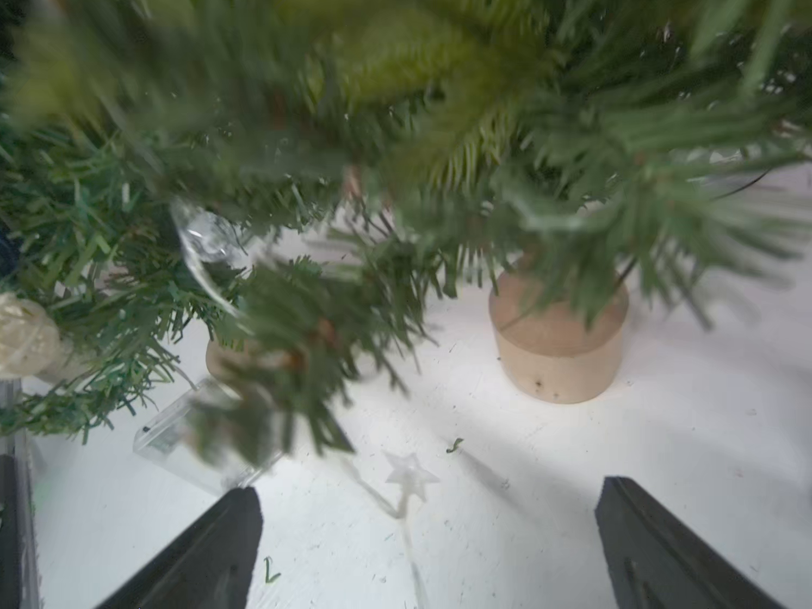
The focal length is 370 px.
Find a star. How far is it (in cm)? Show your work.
Location: (409, 474)
Edges: (384, 452), (424, 489)
Span in the image = √((424 − 384)² + (489 − 452)²) = 54 px
Real span ≈ 3.2 cm
Distance = focal length × real span / span in the image = 370 × 3.2 / 54 = 21.9 cm
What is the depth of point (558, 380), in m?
0.212
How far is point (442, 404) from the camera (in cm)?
24.8
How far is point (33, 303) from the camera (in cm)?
12.3
